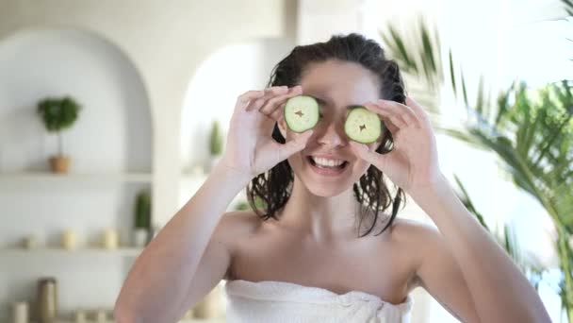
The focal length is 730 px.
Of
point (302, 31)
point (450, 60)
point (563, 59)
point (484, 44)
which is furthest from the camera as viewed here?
point (302, 31)

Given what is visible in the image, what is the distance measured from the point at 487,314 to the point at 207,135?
456 cm

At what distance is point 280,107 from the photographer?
5.25 ft

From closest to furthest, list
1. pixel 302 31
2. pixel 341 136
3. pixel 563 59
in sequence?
pixel 341 136, pixel 563 59, pixel 302 31

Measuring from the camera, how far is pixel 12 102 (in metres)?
5.73

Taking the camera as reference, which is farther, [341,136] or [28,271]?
[28,271]

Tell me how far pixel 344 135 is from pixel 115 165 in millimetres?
4592

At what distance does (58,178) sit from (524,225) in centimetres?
359

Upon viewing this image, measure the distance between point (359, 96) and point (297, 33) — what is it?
4108 millimetres

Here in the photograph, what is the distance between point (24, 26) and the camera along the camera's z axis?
5492 mm

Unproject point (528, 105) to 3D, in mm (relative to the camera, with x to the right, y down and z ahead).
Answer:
(865, -201, 2596)

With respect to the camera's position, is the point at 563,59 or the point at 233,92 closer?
the point at 563,59

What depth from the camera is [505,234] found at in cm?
265

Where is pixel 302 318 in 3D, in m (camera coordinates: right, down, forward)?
(0.04, 0.33, 1.54)

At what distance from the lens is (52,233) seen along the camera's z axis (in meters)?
5.82

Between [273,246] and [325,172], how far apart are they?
25cm

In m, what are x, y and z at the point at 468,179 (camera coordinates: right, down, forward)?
(1.13, 0.11, 4.49)

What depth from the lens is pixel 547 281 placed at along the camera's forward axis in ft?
8.80

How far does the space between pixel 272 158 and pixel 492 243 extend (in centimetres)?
49

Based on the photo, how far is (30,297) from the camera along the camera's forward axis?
5.79 m

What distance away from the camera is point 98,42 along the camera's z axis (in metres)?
5.79

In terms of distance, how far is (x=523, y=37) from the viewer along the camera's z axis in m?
3.94

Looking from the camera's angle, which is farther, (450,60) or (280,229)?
(450,60)
